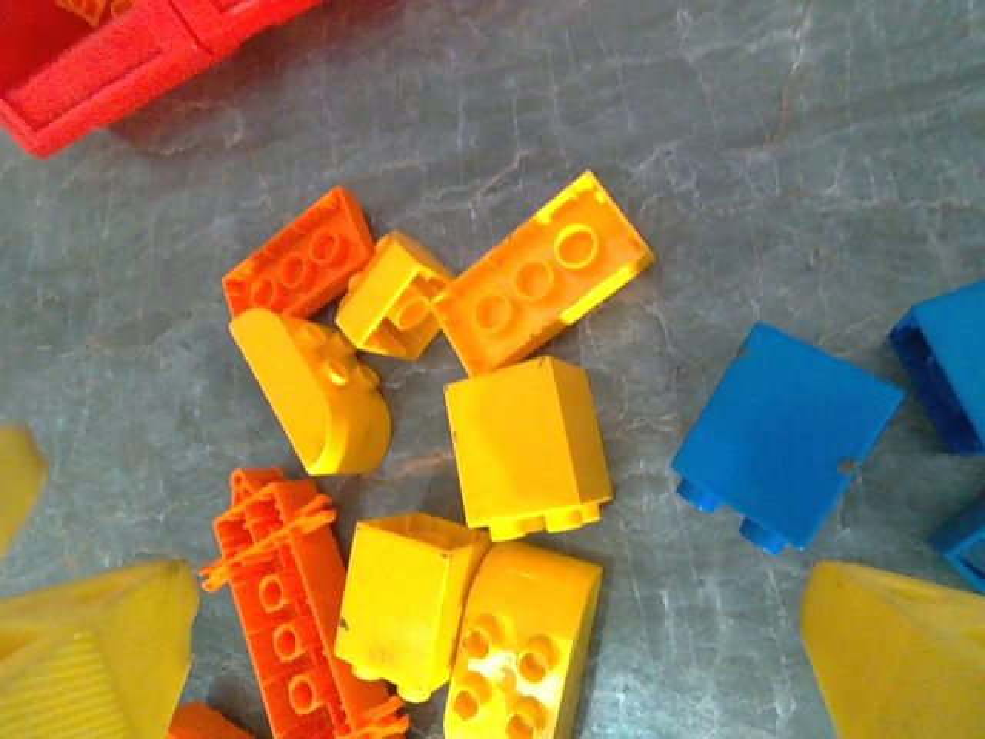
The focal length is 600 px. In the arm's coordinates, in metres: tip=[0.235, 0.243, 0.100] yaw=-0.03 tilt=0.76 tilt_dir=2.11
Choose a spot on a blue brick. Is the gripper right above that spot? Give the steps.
Blue brick: at (785, 433)
Spot straight below the gripper: (640, 535)
Error right in the picture ≈ 0.040 m
Error up in the picture ≈ 0.025 m
Picture right, in the arm's axes = (cos(yaw), sin(yaw)) = (cos(-0.03), sin(-0.03)) = (1.000, -0.030)
Picture up, in the arm's axes = (-sin(yaw), cos(yaw)) = (0.030, 1.000)
Move = error right * picture right + error up * picture up = 0.040 * (1.000, -0.030) + 0.025 * (0.030, 1.000) = (0.041, 0.024) m
Target = tip + move = (0.235, 0.243) + (0.041, 0.024) = (0.276, 0.267) m
Distance to move = sqrt(0.041^2 + 0.024^2) = 0.048 m
Lined up (within 0.02 m)? 0.048 >= 0.02, so no
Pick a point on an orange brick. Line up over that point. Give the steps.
Orange brick: at (296, 254)
Spot straight below the gripper: (640, 535)
Error right in the picture ≈ -0.118 m
Error up in the picture ≈ 0.096 m
Picture right, in the arm's axes = (cos(yaw), sin(yaw)) = (cos(-0.03), sin(-0.03)) = (1.000, -0.030)
Picture up, in the arm's axes = (-sin(yaw), cos(yaw)) = (0.030, 1.000)
Move = error right * picture right + error up * picture up = -0.118 * (1.000, -0.030) + 0.096 * (0.030, 1.000) = (-0.115, 0.100) m
Target = tip + move = (0.235, 0.243) + (-0.115, 0.100) = (0.120, 0.343) m
Distance to move = sqrt((-0.115)^2 + 0.100^2) = 0.152 m
Lined up to begin with (within 0.02 m)? 0.152 >= 0.02, so no
